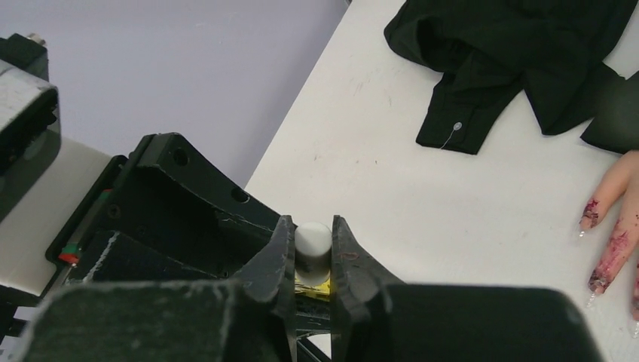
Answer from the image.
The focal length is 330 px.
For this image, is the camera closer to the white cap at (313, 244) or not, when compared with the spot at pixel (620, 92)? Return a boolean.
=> true
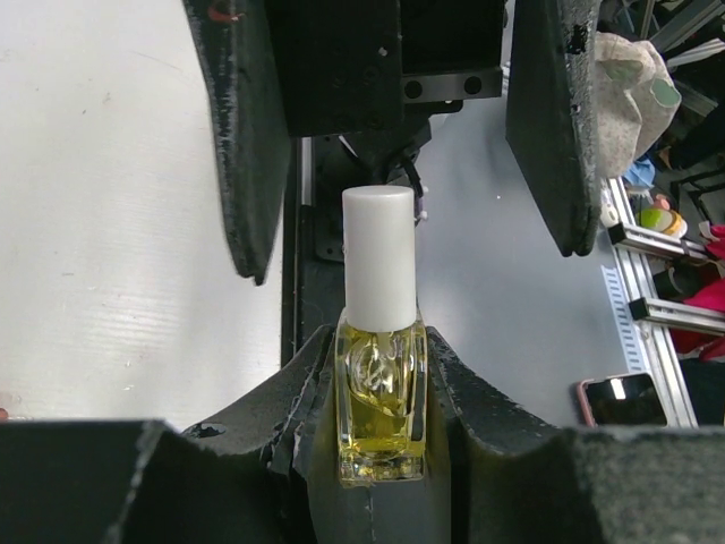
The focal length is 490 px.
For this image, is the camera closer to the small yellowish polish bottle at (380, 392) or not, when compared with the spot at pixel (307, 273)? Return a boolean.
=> true
